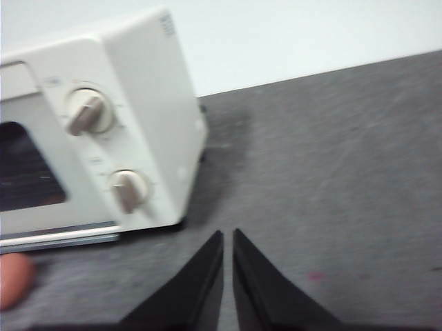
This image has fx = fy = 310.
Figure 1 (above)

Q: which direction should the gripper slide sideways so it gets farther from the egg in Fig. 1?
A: right
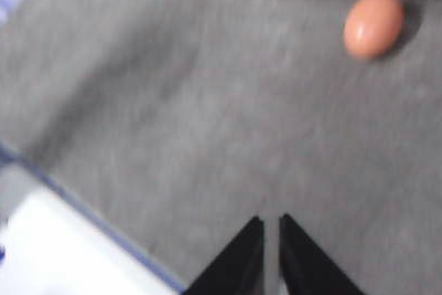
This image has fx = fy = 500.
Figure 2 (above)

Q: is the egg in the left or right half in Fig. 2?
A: right
